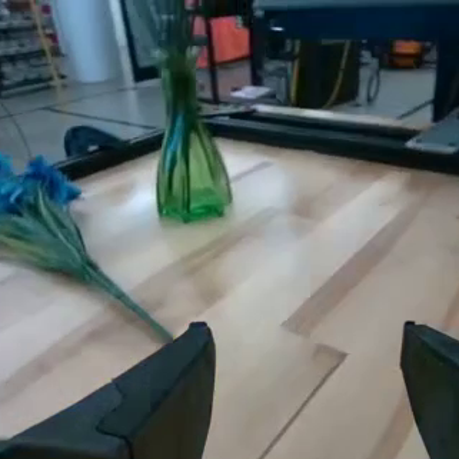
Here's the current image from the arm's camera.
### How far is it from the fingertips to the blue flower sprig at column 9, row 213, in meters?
Measured at the fingertips, my distance to the blue flower sprig at column 9, row 213 is 0.336 meters.

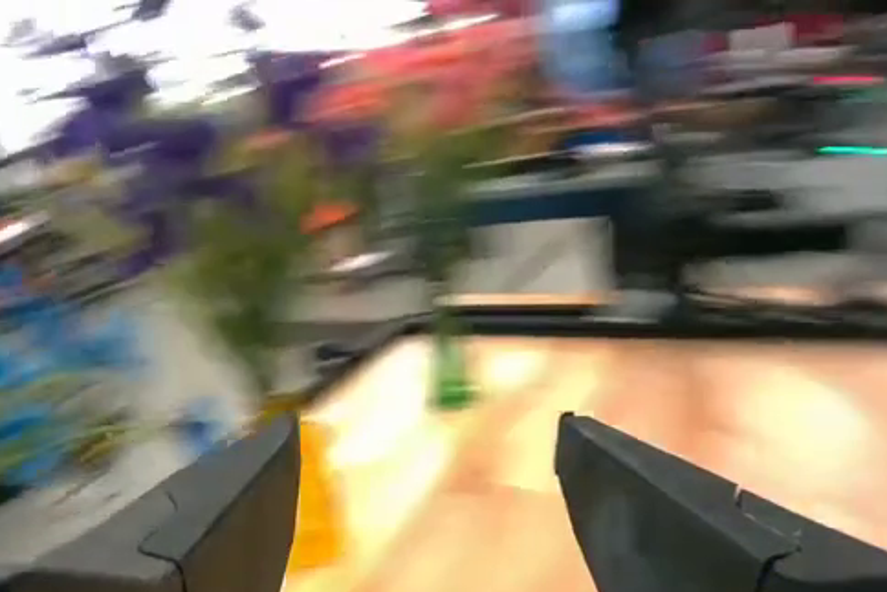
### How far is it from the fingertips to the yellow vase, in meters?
Measured at the fingertips, my distance to the yellow vase is 0.353 meters.

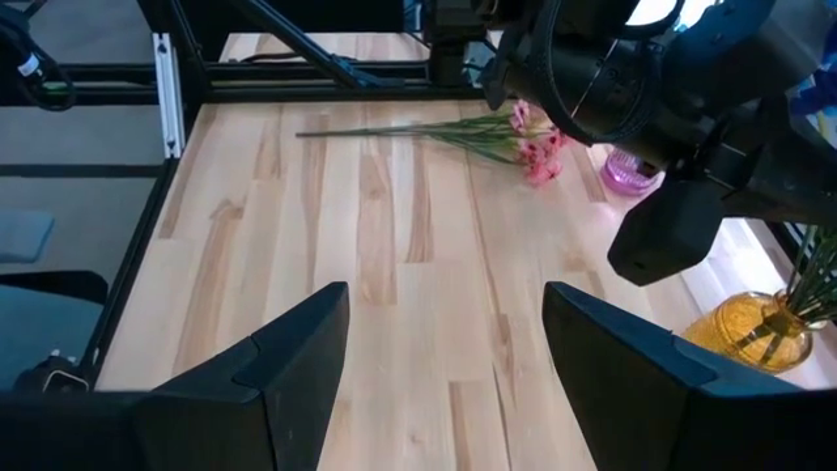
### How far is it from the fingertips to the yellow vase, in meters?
Measured at the fingertips, my distance to the yellow vase is 0.343 meters.

